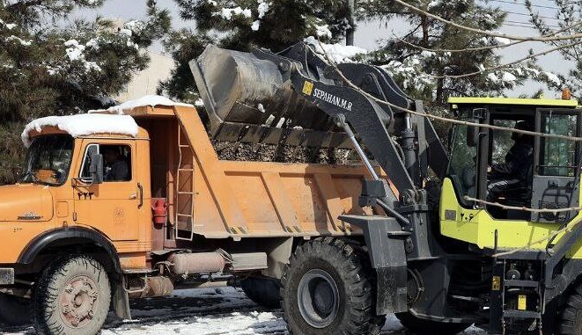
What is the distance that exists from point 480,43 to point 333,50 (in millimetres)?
3295

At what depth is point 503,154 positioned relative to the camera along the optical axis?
8105 mm

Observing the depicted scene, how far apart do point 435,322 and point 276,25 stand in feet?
25.3

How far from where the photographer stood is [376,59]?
16141 millimetres

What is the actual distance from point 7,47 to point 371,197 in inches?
345

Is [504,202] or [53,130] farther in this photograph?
[53,130]

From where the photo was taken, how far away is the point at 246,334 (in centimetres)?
1015

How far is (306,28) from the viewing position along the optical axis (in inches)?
611

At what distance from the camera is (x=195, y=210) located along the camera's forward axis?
1065cm

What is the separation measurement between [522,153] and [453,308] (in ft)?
6.06

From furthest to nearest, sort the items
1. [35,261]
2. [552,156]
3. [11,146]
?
[11,146] → [35,261] → [552,156]

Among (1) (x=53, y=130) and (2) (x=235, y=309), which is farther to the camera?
(2) (x=235, y=309)

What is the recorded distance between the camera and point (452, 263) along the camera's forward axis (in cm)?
872

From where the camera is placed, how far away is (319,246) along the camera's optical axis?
9.14 m

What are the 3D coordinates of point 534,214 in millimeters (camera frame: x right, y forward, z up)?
(2373, 7903, -465)

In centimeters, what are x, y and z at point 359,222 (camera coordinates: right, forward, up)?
(75, 895, -59)

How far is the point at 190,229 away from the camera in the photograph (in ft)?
35.0

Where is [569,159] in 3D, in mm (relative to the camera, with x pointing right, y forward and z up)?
(2677, 7754, 78)

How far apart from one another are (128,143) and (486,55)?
28.7 ft

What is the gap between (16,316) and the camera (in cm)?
1090

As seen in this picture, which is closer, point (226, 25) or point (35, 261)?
point (35, 261)

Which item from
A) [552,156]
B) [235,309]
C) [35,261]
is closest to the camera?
[552,156]

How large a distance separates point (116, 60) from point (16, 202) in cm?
671
